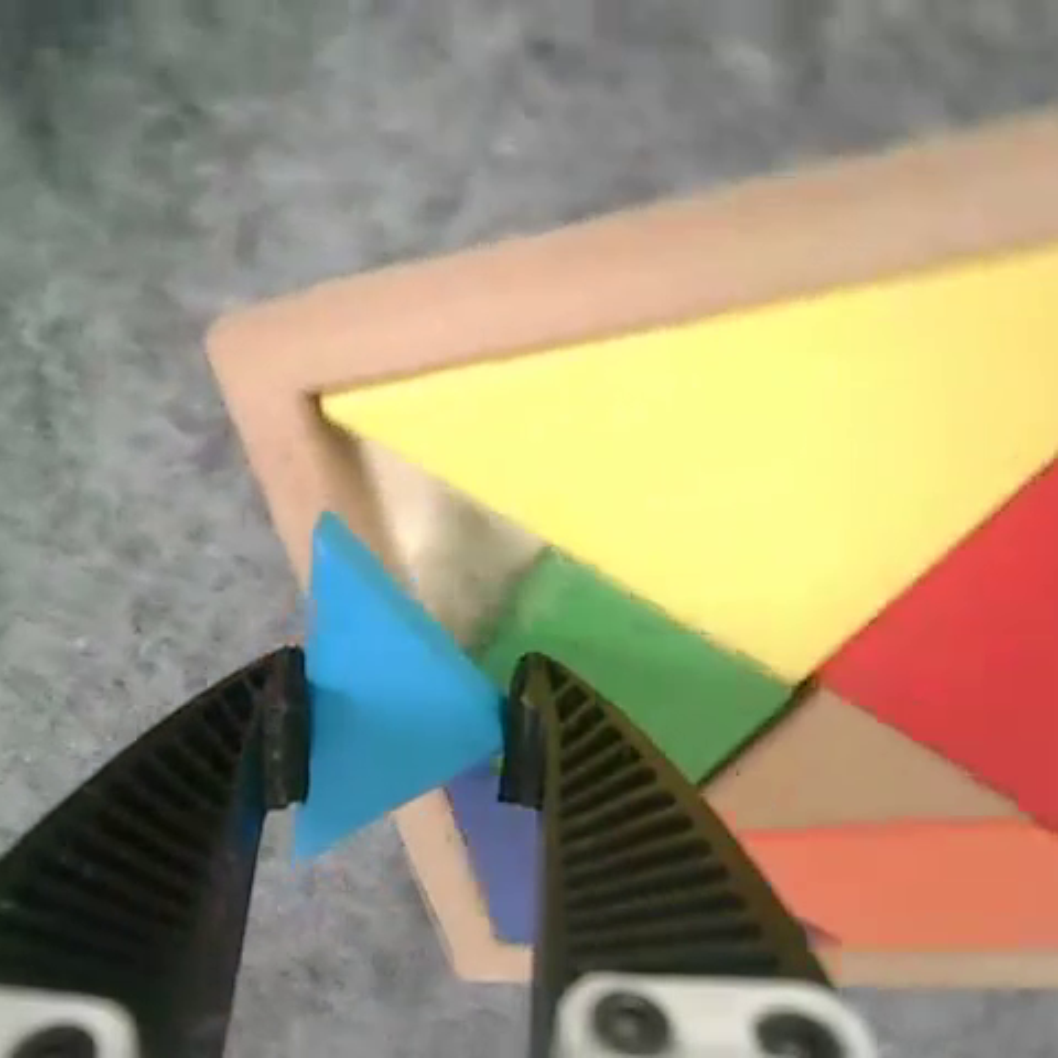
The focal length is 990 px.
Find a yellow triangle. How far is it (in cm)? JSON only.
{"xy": [737, 463], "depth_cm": 11.6}
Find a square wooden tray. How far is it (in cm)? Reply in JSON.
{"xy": [342, 331], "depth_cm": 11.9}
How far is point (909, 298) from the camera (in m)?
0.10
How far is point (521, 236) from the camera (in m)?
0.12
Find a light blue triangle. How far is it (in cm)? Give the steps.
Pixel: (389, 710)
Edges: (306, 684), (500, 697)
Span in the image = √((500 - 306)² + (697 - 684)²) = 194 px
Physical span ≈ 2.5 cm
Depth = focal length × physical span / span in the image = 990 × 2.5 / 194 = 12.8 cm
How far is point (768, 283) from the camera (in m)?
0.11
